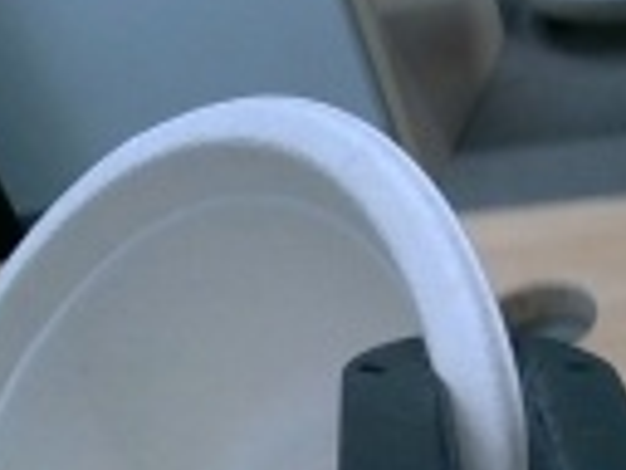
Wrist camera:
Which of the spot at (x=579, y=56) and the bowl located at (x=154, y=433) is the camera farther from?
the spot at (x=579, y=56)
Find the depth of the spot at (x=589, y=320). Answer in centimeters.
40.8 centimeters
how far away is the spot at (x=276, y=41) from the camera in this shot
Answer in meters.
1.702 meters
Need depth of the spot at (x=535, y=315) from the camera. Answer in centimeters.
42.1 centimeters
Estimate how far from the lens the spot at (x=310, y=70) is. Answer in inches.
67.5 inches
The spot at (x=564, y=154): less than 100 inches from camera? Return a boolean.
true
